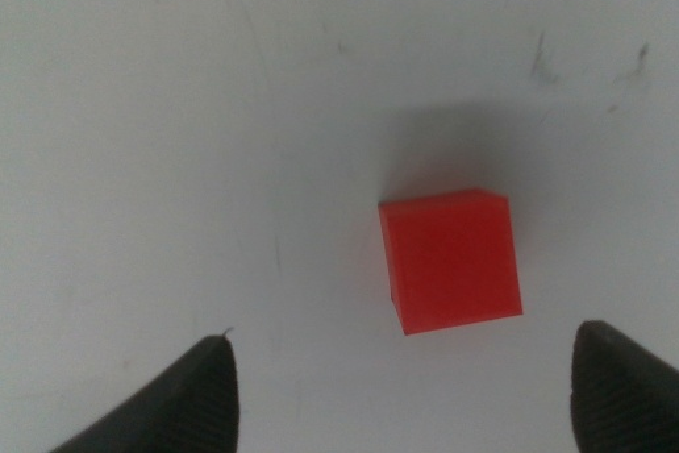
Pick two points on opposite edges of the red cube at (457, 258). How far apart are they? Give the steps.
Physical size ≈ 5.0 cm
Edge pixels: (388, 269), (514, 250)
Size in the image = √((514 - 388)² + (269 - 250)²) = 127 px
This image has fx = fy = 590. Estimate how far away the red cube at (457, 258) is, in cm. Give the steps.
Depth = focal length × physical size / size in the image = 590 × 5.0 / 127 = 23.2 cm
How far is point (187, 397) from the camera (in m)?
0.090
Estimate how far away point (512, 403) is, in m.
0.293
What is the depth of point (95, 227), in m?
0.262
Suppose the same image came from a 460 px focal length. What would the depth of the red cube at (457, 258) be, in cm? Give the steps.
Depth = focal length × physical size / size in the image = 460 × 5.0 / 127 = 18.1 cm
